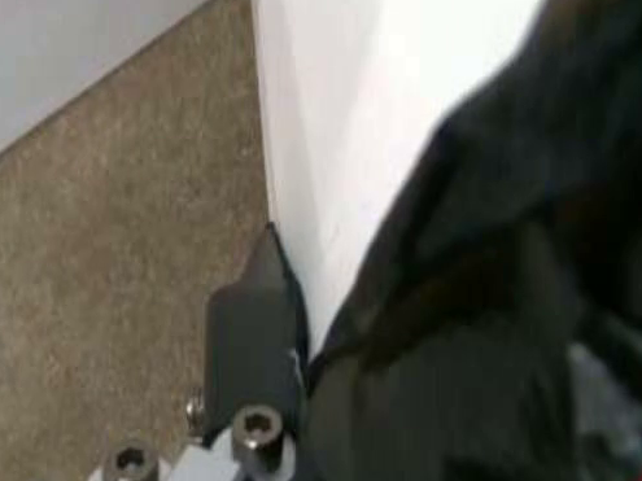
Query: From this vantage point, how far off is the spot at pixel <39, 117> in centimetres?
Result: ~30.1 centimeters
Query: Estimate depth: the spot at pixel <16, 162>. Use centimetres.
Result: ~31.6 centimeters
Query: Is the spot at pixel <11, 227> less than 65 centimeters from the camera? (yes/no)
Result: yes
